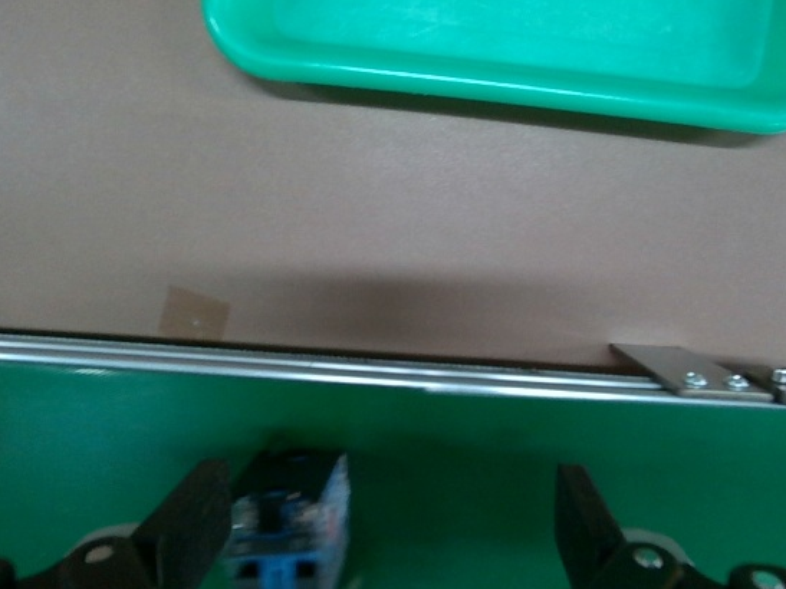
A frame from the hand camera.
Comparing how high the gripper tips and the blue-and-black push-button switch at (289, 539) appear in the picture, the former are higher.
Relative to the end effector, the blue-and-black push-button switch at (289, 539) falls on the left.
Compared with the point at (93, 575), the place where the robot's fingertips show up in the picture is higher.
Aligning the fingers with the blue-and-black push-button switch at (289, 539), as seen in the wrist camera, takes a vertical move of 0.013 metres down.
